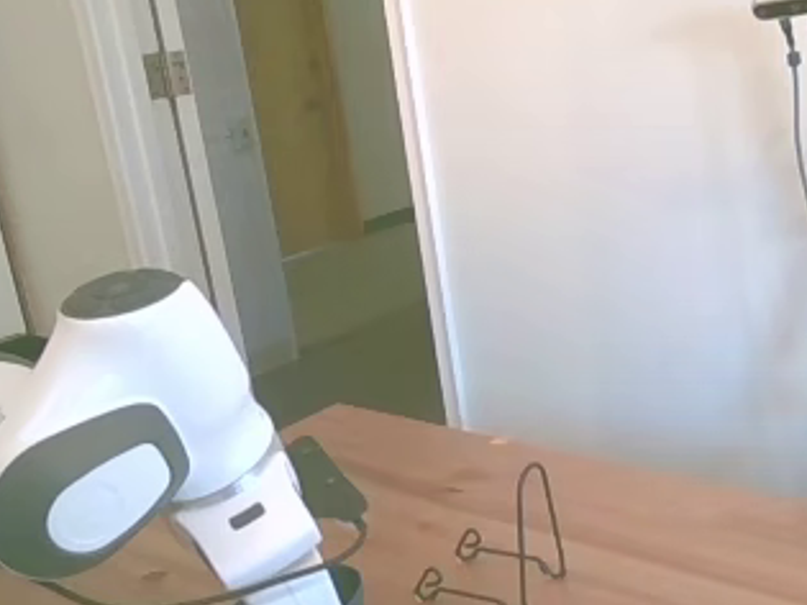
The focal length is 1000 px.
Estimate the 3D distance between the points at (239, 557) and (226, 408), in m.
0.087
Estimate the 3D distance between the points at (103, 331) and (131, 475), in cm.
8.0
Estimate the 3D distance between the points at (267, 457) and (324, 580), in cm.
8.4
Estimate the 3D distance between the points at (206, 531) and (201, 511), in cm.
1.4
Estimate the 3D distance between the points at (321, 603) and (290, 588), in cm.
2.2
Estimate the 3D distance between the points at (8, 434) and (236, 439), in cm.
12.9
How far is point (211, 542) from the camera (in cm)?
60.0
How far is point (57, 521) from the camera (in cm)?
52.6
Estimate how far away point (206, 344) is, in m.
0.585
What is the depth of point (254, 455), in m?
0.621
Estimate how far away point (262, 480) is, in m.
0.625
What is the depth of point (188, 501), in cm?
61.1
